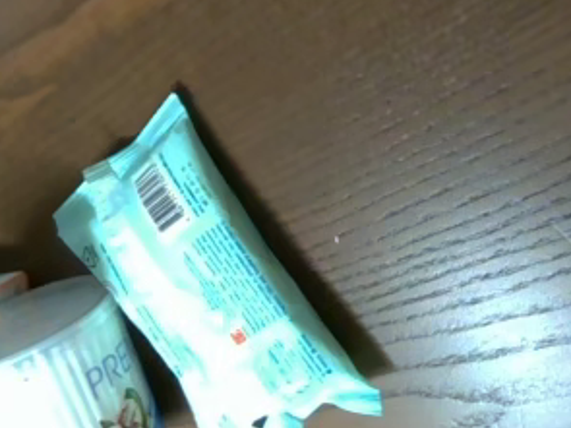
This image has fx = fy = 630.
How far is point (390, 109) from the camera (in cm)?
20.3
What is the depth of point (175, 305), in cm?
23.3
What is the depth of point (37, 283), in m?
0.304
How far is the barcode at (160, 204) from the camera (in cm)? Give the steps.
Real size: about 2.3 cm
Edge pixels: (142, 172), (172, 224)
Size in pixels = sqrt((172 - 142)^2 + (224 - 172)^2) = 60 px
Distance = focal length * real size / size in pixels = 630 * 2.3 / 60 = 24.1 cm
